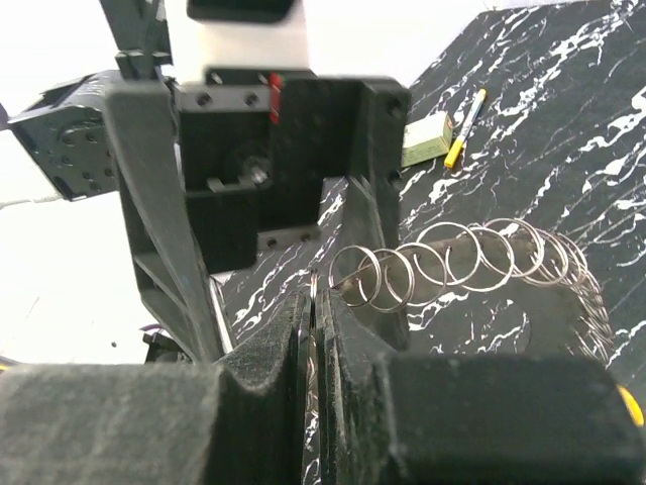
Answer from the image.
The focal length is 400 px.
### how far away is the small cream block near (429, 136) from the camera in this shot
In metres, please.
0.53m

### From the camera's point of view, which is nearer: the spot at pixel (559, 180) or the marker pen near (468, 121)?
the spot at pixel (559, 180)

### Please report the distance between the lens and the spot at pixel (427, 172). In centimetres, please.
55cm

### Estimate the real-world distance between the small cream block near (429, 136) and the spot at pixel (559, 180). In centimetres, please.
18cm

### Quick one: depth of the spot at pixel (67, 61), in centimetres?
55cm

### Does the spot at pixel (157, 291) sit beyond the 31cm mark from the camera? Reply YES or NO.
NO

